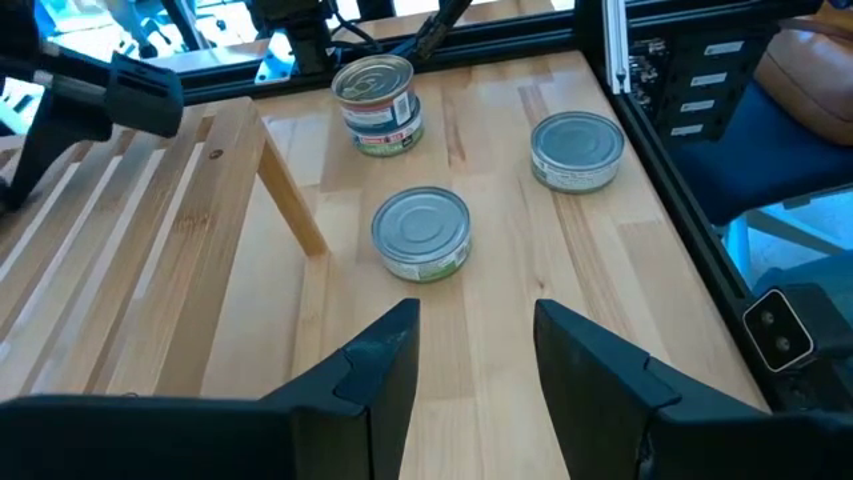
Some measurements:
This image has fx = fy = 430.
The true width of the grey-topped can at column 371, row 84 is 7.9 cm.
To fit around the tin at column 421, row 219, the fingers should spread 8.2 cm.
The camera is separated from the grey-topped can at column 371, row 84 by 43.8 cm.
